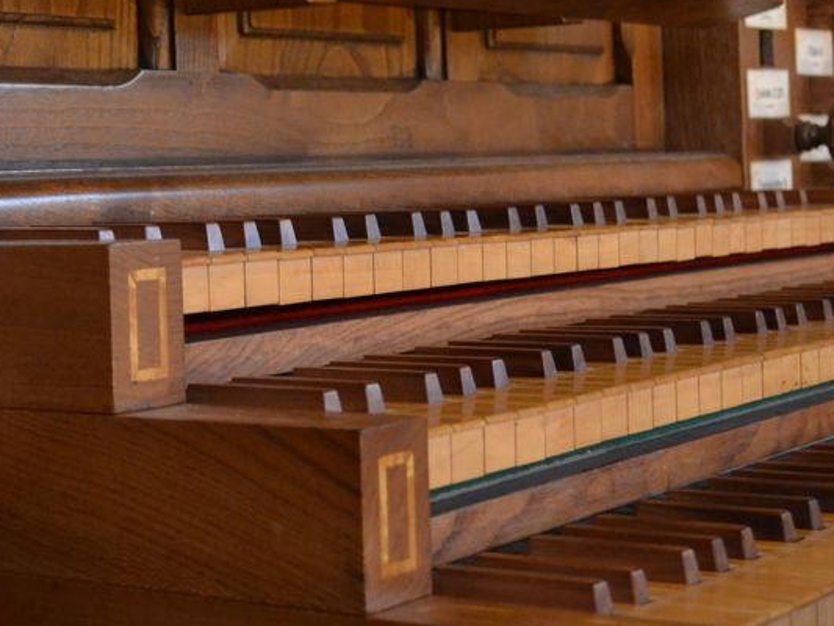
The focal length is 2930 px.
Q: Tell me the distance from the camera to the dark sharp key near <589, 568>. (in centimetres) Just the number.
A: 114.7
